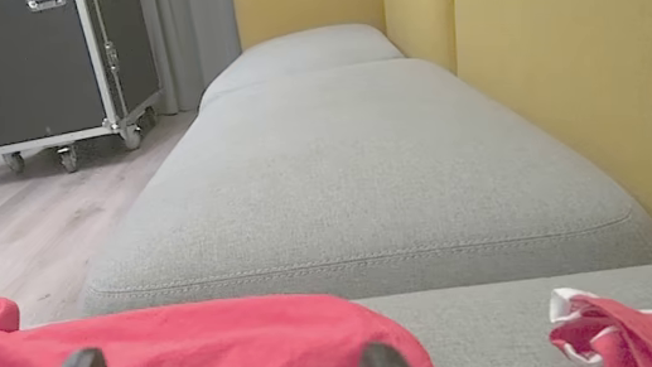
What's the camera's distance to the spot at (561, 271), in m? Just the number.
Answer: 0.572
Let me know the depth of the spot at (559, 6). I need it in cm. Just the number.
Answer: 88.4
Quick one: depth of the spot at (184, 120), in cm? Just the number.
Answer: 324.2
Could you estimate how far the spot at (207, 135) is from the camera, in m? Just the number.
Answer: 1.030
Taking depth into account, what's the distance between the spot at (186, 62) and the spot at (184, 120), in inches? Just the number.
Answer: 17.1
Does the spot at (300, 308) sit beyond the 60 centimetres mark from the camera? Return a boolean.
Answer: False
